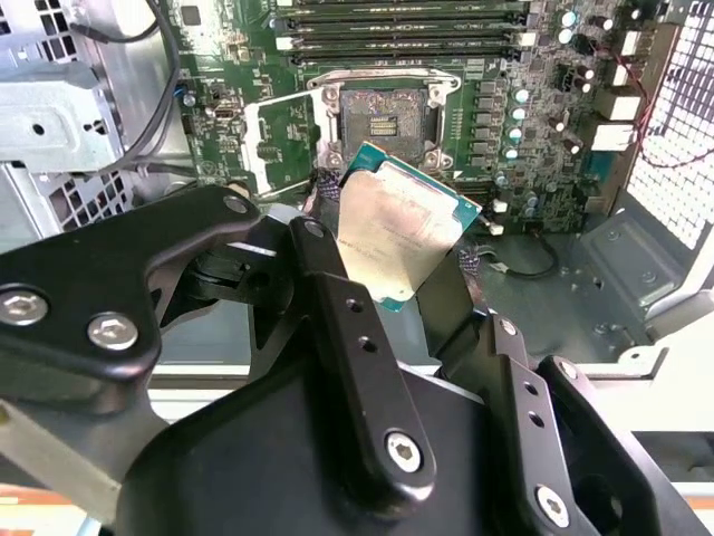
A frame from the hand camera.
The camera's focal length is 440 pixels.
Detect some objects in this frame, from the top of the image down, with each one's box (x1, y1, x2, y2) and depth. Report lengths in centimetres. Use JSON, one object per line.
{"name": "green motherboard", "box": [165, 0, 653, 233], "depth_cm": 29.5}
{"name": "black RAM slot", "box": [286, 11, 508, 28], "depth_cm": 27.1}
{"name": "black cable", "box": [69, 20, 158, 44], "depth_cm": 28.9}
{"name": "black RAM slot", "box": [291, 47, 518, 65], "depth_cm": 28.5}
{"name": "red wire", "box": [596, 48, 714, 169], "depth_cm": 27.6}
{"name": "metal CPU socket", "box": [340, 88, 437, 165], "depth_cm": 30.8}
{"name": "black cable", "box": [137, 162, 196, 178], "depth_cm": 35.0}
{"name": "black cable", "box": [491, 233, 560, 280], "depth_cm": 32.0}

